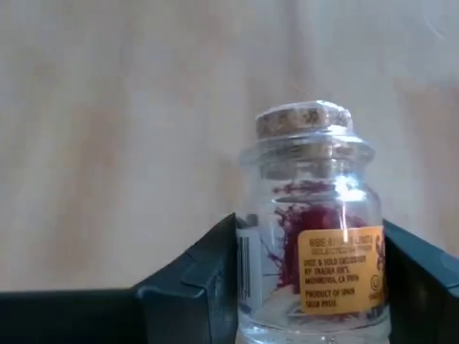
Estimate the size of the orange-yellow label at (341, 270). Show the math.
Physical size ≈ 1.8 cm
Edges: (339, 229), (344, 312)
Apparent size = sqrt((344 - 339)^2 + (312 - 229)^2) = 83 px
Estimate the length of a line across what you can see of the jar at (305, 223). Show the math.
Physical size ≈ 3.5 cm
Edges: (240, 226), (381, 221)
Apparent size = sqrt((381 - 240)^2 + (226 - 221)^2) = 141 px
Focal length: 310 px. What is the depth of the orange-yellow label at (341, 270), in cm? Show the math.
Distance from the camera = focal length * physical size / apparent size = 310 * 1.8 / 83 = 6.7 cm
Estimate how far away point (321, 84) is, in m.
0.159
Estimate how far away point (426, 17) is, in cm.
16.8
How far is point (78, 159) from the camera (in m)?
0.159
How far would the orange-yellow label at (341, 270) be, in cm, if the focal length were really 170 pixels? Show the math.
Distance from the camera = focal length * physical size / apparent size = 170 * 1.8 / 83 = 3.7 cm
